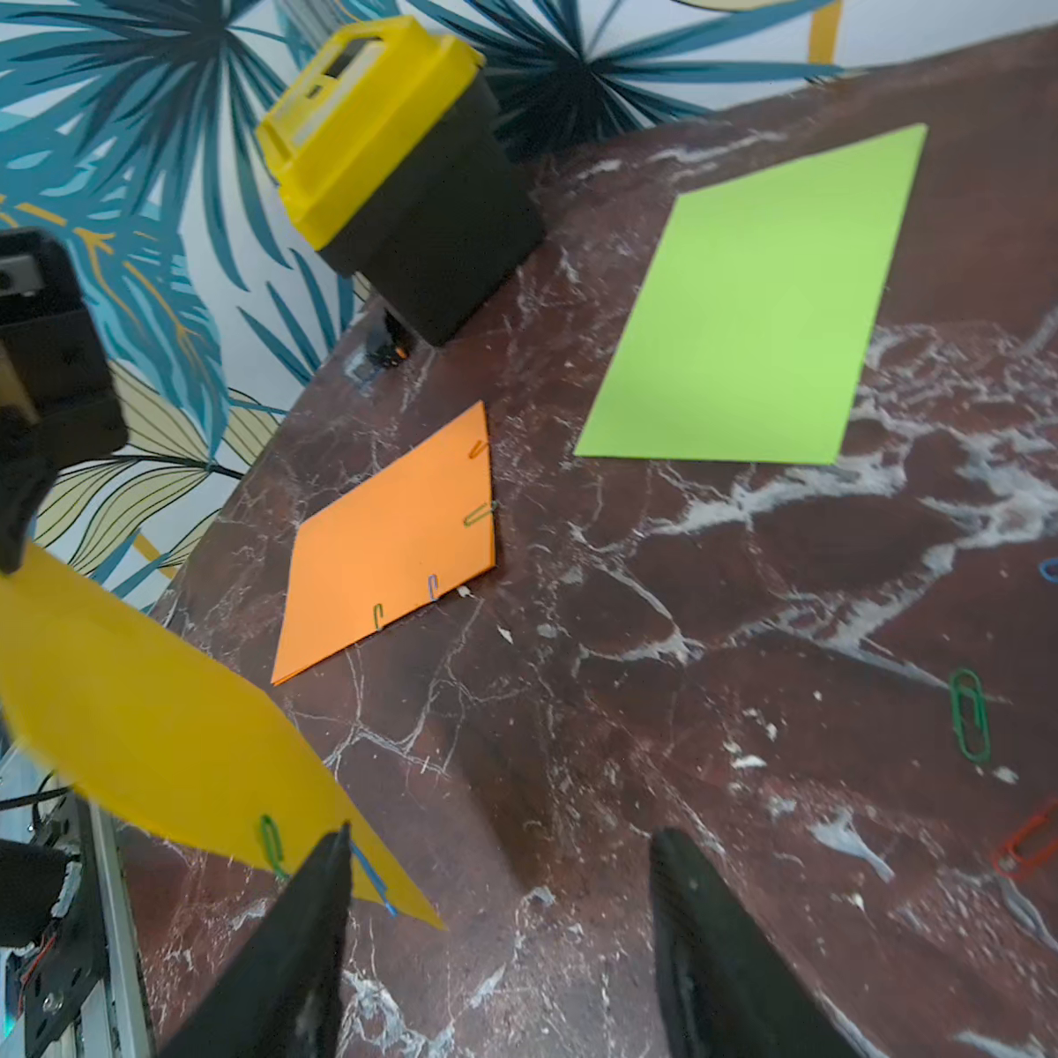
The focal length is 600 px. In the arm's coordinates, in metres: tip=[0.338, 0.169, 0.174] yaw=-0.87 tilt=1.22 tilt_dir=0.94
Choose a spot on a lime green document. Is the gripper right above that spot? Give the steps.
Lime green document: at (756, 302)
Spot straight below the gripper: (762, 960)
Gap right in the picture ≈ 0.076 m
Gap up in the picture ≈ 0.290 m
Picture right, in the arm's axes = (cos(yaw), sin(yaw)) = (cos(-0.87), sin(-0.87)) = (0.645, -0.764)
Picture up, in the arm's axes = (-sin(yaw), cos(yaw)) = (0.764, 0.645)
Move = gap right * picture right + gap up * picture up = 0.076 * (0.645, -0.764) + 0.290 * (0.764, 0.645) = (0.271, 0.129) m
Goal = tip + move = (0.338, 0.169) + (0.271, 0.129) = (0.609, 0.298) m
Distance to move = sqrt(0.271^2 + 0.129^2) = 0.300 m
Lined up (within 0.02 m)? 0.300 >= 0.02, so no
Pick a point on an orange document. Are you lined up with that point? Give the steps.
Orange document: at (389, 550)
Spot straight below the gripper: (762, 960)
Gap right in the picture ≈ -0.206 m
Gap up in the picture ≈ 0.243 m
Picture right, in the arm's axes = (cos(yaw), sin(yaw)) = (cos(-0.87), sin(-0.87)) = (0.645, -0.764)
Picture up, in the arm's axes = (-sin(yaw), cos(yaw)) = (0.764, 0.645)
Move = gap right * picture right + gap up * picture up = -0.206 * (0.645, -0.764) + 0.243 * (0.764, 0.645) = (0.053, 0.314) m
Goal = tip + move = (0.338, 0.169) + (0.053, 0.314) = (0.391, 0.483) m
Distance to move = sqrt(0.053^2 + 0.314^2) = 0.318 m
Lined up (within 0.02 m)? 0.318 >= 0.02, so no
